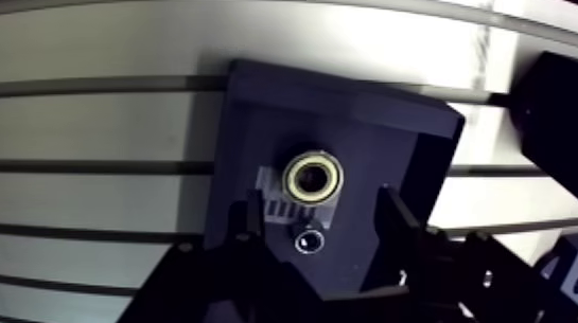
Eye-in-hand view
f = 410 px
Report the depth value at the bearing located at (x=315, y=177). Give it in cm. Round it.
23 centimetres.
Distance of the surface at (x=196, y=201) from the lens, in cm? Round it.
About 24 centimetres.
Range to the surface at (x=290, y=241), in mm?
Somewhere near 249 millimetres.
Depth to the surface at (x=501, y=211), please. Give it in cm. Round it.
Close to 27 centimetres.
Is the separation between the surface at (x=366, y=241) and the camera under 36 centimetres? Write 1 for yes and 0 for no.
1
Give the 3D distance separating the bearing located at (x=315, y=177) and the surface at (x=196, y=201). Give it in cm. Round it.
Looks like 7 centimetres.
